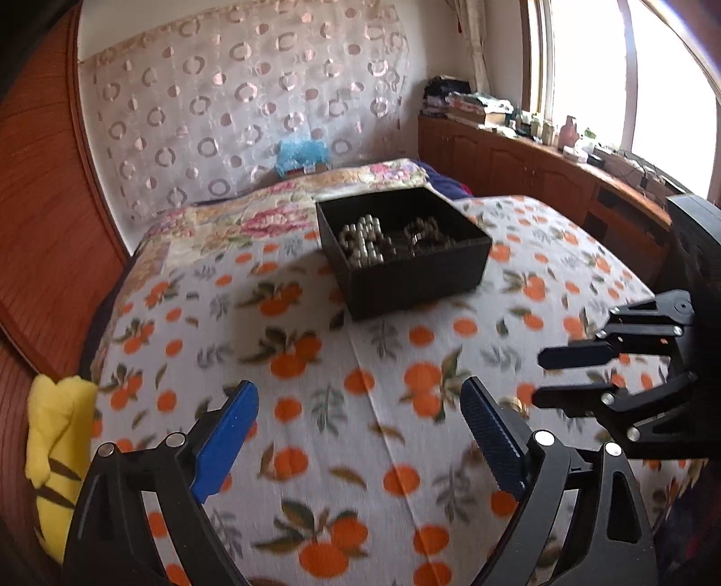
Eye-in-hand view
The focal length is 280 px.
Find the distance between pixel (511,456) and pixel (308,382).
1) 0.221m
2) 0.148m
2) 0.148m
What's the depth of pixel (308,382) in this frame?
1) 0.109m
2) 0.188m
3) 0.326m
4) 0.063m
2) 0.188m
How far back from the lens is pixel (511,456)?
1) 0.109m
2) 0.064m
2) 0.064m
